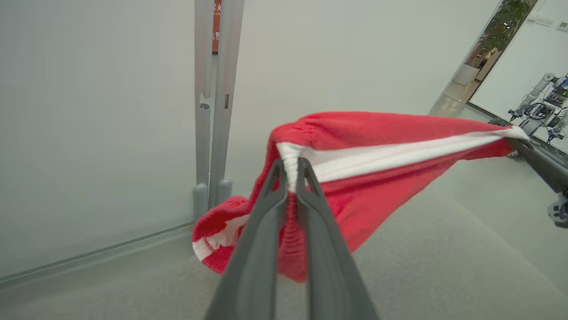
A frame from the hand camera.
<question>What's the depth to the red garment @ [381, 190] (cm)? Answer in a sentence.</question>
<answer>From the lens, the red garment @ [381, 190] is about 15.4 cm away.</answer>
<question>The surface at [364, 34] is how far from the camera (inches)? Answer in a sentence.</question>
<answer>The surface at [364, 34] appears at a camera distance of 21.3 in.</answer>
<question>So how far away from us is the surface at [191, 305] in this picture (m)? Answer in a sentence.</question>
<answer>Along the camera's viewing axis, the surface at [191, 305] is 0.277 m out.</answer>
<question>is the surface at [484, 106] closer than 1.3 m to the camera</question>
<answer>No.</answer>
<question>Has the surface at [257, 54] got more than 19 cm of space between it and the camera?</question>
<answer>Yes.</answer>
